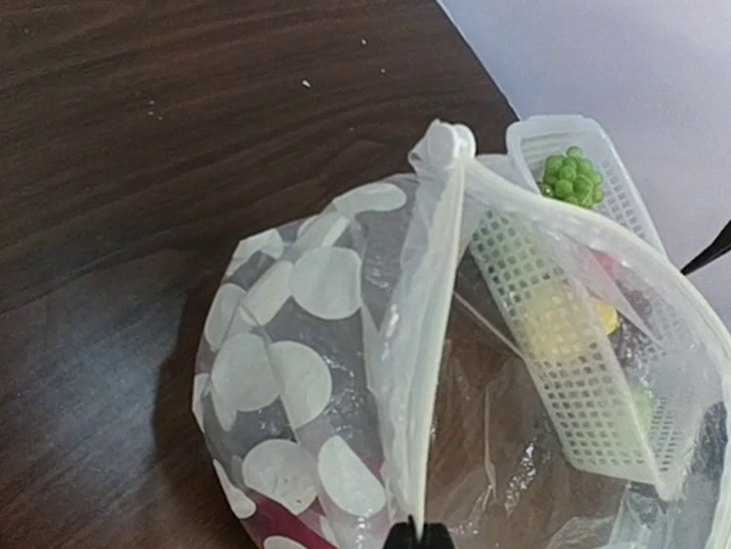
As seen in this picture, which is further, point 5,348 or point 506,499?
point 506,499

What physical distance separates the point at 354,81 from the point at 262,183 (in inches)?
6.33

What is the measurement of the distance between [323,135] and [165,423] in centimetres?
24.1

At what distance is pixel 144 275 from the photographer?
0.25 metres

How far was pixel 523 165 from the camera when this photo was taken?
0.33 meters

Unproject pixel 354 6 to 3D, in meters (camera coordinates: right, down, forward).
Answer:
(-0.017, -0.285, 0.462)

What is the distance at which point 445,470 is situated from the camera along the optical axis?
1.051 ft

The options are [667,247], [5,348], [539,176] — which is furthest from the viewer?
[667,247]

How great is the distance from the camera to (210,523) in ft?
0.72

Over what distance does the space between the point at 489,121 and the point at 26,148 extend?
1.567ft

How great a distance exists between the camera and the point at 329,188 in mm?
352

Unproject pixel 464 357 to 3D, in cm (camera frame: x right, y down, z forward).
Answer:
(7.5, 6.3, 35.9)

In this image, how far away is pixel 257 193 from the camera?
0.31 meters

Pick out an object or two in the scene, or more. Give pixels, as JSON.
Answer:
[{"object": "basket", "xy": [573, 365]}]

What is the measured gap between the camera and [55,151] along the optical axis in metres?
0.23

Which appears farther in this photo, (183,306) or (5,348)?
(183,306)

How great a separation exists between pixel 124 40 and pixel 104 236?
5.86 inches

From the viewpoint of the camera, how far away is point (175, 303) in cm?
25.4
